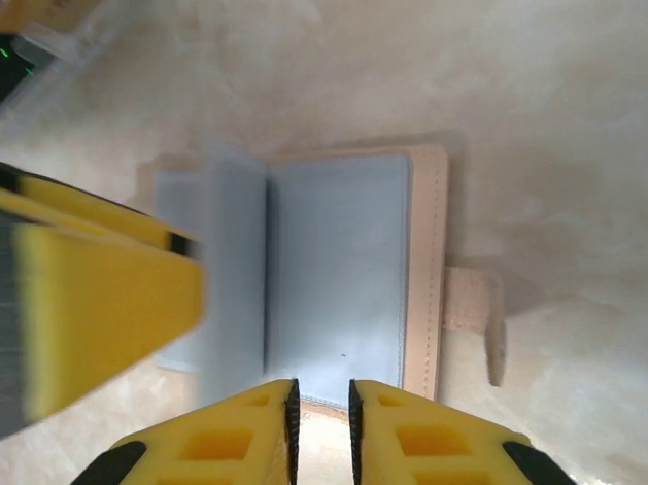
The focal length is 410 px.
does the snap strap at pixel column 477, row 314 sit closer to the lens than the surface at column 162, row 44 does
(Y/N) Y
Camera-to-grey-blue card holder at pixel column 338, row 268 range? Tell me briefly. Estimated at 15.9 centimeters.
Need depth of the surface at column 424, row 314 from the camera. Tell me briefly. Roughly 14.6 centimeters from the viewpoint.
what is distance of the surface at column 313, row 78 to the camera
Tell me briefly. 17.0 centimeters or so.
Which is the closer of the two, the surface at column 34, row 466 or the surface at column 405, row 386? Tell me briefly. The surface at column 405, row 386, it seems.
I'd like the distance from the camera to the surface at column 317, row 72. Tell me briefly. Close to 16.9 centimeters.
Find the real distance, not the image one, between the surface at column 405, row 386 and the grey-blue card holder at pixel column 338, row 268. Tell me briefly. Straight line: 5.1 centimeters.
